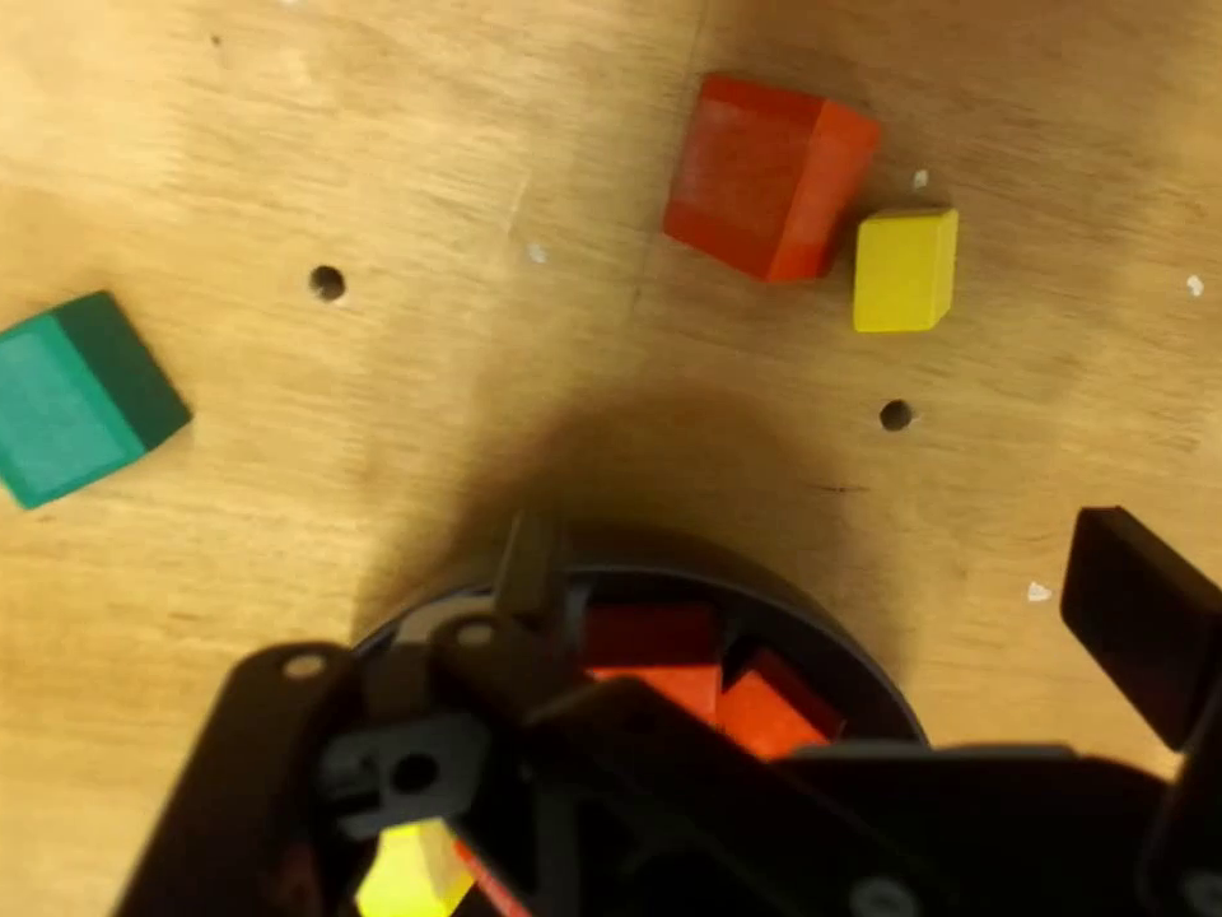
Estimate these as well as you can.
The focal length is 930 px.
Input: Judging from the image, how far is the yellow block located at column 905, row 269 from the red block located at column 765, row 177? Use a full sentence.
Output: The yellow block located at column 905, row 269 and the red block located at column 765, row 177 sit about 0.045 m from each other.
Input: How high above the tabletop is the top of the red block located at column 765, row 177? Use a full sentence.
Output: The top of the red block located at column 765, row 177 is 0.038 m above the tabletop.
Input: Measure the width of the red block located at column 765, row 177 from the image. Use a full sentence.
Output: The real-world width of the red block located at column 765, row 177 is close to 0.041 m.
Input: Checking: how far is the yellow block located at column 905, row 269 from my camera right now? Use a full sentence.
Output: The camera sees the yellow block located at column 905, row 269 at a depth of 0.230 m.
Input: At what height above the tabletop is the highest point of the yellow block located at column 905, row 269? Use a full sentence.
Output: The top of the yellow block located at column 905, row 269 is 0.020 m above the tabletop.
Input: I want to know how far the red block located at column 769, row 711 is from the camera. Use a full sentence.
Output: From the lens, the red block located at column 769, row 711 is about 0.254 m away.
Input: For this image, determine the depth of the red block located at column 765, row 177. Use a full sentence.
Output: Judging by eye, the red block located at column 765, row 177 is 0.210 m from the camera.
